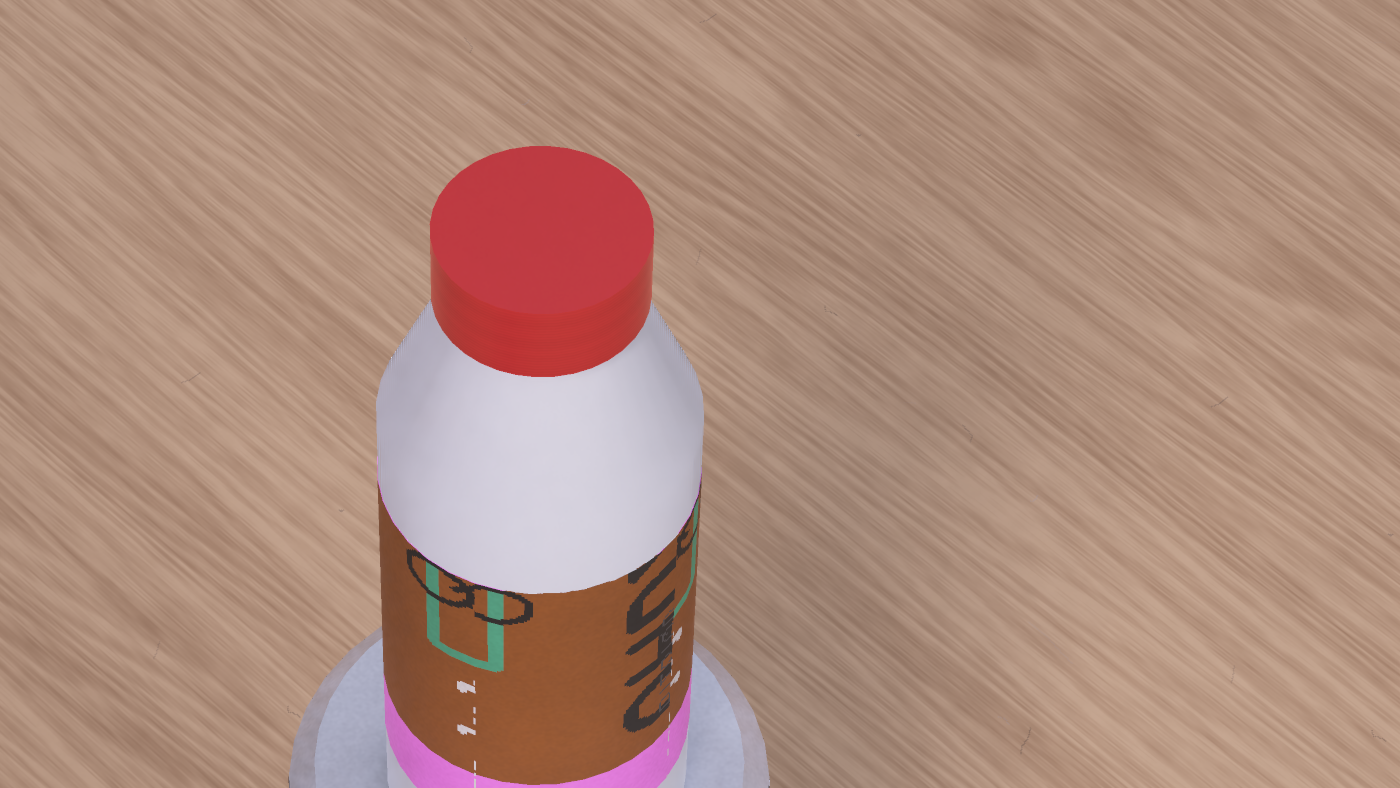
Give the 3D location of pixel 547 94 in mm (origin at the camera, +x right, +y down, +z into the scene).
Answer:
(-36, -70, 1135)

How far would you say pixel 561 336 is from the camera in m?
0.64

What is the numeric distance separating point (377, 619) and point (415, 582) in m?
0.35

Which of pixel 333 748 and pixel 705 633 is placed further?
pixel 705 633

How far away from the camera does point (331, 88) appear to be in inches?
44.65

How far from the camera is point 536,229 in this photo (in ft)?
2.13

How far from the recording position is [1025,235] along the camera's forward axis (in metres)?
1.11

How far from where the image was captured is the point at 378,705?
752 mm

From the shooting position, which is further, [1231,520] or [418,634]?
[1231,520]

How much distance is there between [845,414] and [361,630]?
12.1 centimetres

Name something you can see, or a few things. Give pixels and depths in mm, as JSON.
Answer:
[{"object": "bottle", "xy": [539, 492], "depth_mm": 661}]

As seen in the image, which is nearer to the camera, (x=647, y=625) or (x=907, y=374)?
(x=647, y=625)

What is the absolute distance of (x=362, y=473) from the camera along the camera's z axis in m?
1.06

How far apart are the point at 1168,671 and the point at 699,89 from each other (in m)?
0.19

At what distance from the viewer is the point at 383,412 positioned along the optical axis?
674 mm

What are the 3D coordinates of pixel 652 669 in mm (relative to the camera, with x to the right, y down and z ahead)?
(-7, 40, 699)

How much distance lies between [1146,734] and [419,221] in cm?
21.1

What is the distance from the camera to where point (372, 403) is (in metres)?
1.07
